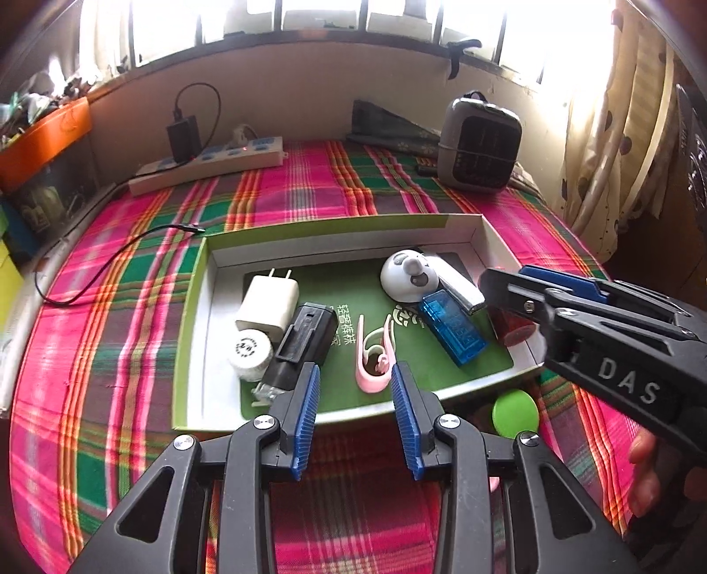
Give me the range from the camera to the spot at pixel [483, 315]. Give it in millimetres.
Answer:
approx. 195 millimetres
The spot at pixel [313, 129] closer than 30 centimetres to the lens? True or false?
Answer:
false
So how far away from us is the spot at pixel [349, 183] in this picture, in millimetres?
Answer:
approx. 320 millimetres
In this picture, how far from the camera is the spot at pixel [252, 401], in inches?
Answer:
approx. 5.6 inches
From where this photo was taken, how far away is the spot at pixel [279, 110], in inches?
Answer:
approx. 14.6 inches
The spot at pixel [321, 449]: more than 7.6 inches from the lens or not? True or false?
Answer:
false
